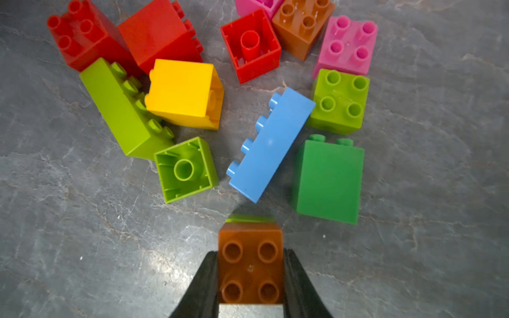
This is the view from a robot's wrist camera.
**Can I get the width of the blue oblong brick near 271,144? (Unit: inches) Return JSON.**
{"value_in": 0.8}

**Tell me how far into the scene the orange brick near 250,275 sits, measured from the camera. (Unit: inches) Return JSON.**
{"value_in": 3.1}

**From end to end, how long is the blue oblong brick near 271,144? (Unit: inches) Return JSON.**
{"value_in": 2.5}

